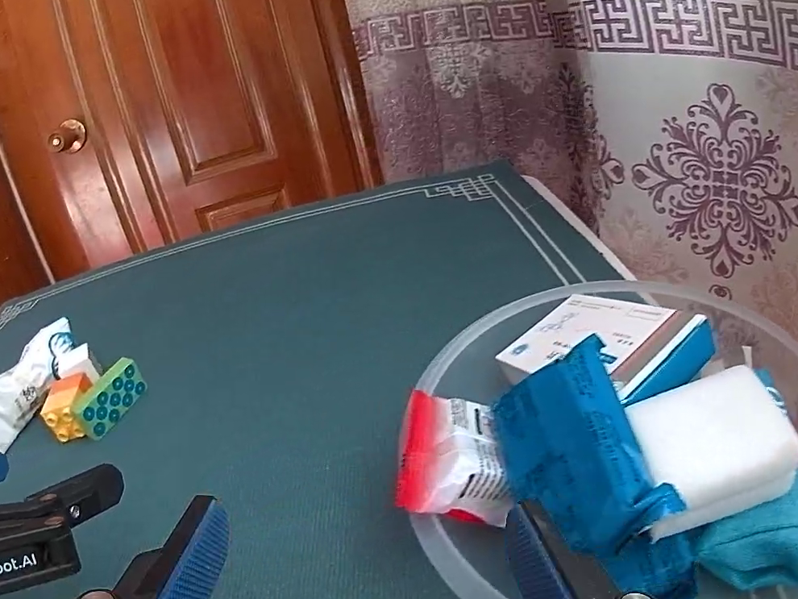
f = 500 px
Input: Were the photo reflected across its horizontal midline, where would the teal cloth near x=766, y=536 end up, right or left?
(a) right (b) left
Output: a
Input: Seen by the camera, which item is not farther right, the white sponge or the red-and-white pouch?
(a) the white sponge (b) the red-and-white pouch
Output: b
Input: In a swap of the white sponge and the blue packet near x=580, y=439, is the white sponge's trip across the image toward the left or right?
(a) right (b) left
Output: b
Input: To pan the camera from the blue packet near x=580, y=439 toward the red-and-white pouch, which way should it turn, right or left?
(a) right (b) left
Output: b
